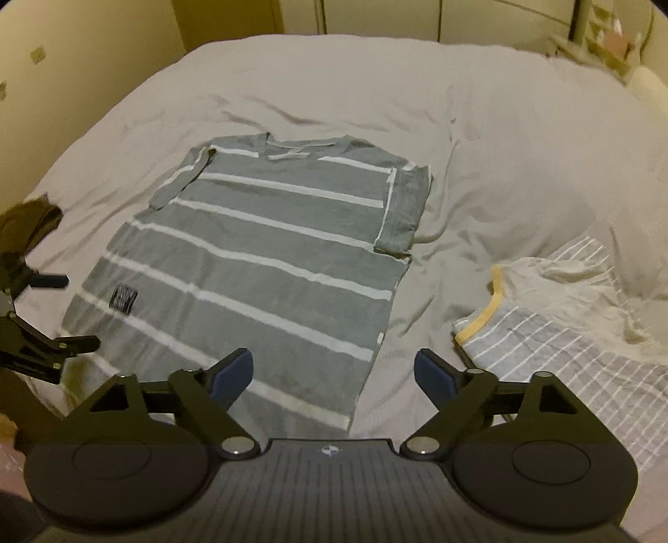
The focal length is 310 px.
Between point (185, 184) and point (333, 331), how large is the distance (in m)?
0.394

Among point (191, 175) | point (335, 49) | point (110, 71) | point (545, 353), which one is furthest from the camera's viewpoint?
point (110, 71)

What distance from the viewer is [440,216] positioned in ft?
1.326

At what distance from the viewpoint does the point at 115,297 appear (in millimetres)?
362

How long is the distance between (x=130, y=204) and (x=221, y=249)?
274 mm

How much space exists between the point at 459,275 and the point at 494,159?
0.223 metres

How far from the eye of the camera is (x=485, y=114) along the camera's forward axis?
0.476m

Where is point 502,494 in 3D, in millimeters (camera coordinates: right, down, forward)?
(30, 36, 39)

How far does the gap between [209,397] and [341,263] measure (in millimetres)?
314

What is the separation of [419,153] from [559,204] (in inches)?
9.51

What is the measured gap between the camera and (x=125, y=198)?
512mm

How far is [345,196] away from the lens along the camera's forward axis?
44.3 cm

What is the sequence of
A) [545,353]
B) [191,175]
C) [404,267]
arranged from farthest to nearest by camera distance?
[191,175]
[404,267]
[545,353]

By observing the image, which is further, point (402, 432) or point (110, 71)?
point (110, 71)

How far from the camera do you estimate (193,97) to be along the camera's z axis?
0.661 meters

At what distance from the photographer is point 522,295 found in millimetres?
310

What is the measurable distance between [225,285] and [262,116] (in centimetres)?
41.9

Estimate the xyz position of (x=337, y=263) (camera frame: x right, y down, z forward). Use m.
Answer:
(0.007, -0.028, 0.381)

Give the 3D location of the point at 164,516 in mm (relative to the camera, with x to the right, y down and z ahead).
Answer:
(-27, 37, 35)

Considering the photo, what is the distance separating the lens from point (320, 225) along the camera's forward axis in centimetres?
41.9

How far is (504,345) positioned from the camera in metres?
0.287

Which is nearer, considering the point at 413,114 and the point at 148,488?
the point at 148,488
